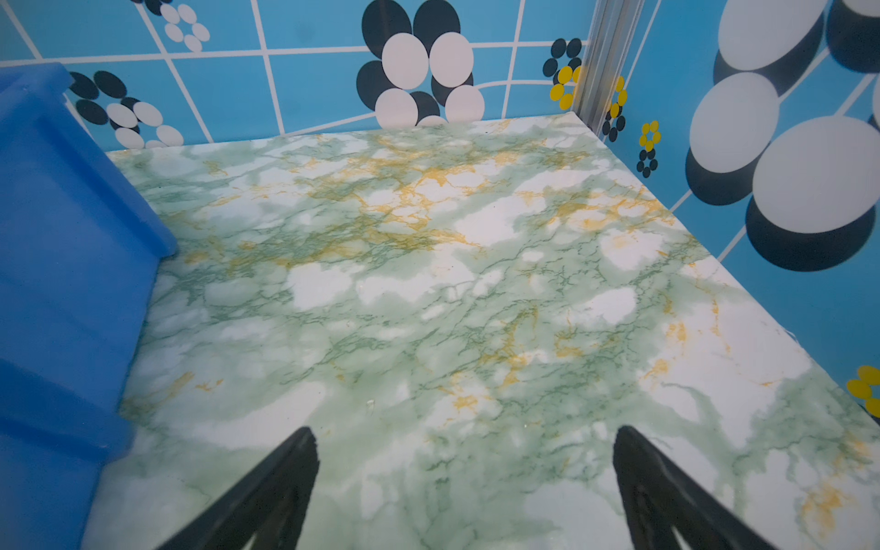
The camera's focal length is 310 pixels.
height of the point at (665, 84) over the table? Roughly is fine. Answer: It's 6 cm up.
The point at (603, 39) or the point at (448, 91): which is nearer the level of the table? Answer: The point at (448, 91) is lower.
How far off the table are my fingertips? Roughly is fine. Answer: I'd estimate 8 cm.
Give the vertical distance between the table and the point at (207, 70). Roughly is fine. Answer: Its height is 5 cm.
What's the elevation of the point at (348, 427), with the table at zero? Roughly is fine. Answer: It's 0 cm up.
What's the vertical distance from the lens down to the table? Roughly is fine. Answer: The camera is at 18 cm.
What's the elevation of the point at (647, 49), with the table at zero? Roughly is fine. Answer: Its height is 8 cm.
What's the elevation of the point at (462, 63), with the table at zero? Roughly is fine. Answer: It's 5 cm up.
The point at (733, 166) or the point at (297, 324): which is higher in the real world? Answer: The point at (733, 166) is higher.
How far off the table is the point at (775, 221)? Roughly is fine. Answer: Its height is 2 cm.
